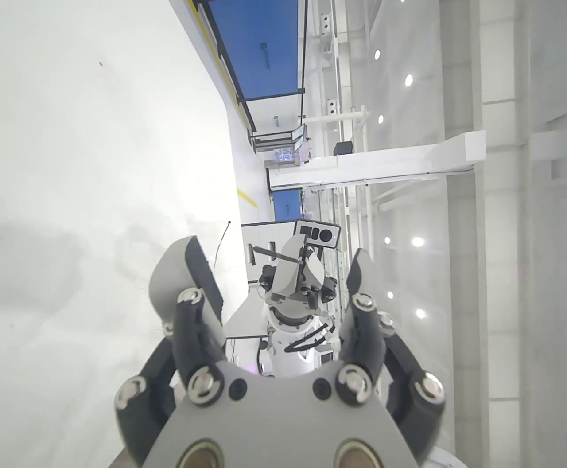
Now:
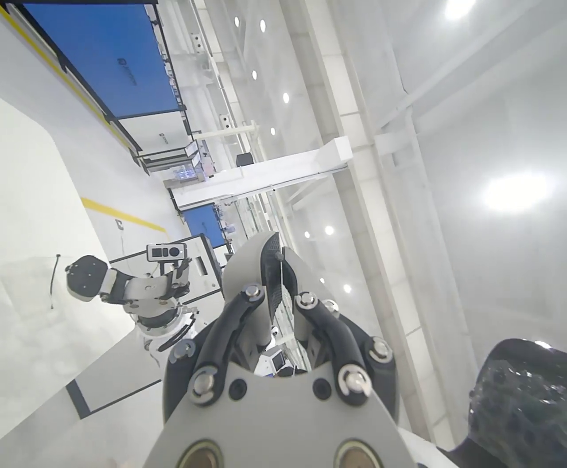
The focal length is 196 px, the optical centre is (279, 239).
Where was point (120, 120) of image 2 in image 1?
[247, 102]
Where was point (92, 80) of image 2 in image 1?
[235, 64]
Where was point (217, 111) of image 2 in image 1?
[326, 95]
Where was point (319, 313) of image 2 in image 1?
on the gripper
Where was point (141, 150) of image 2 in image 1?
[255, 130]
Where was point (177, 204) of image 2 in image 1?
[270, 184]
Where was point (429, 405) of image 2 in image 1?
out of view
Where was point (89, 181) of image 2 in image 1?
hidden
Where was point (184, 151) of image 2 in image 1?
[290, 135]
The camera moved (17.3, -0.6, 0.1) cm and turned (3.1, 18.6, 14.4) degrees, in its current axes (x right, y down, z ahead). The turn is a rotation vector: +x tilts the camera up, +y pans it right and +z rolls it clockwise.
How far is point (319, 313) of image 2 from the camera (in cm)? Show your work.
In image 1: it moves with the camera, so can't triangulate
Depth by eye ≈ 8.1 cm
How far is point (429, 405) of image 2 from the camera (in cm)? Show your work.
In image 1: out of view, so can't triangulate
Depth by eye ≈ 314.6 cm
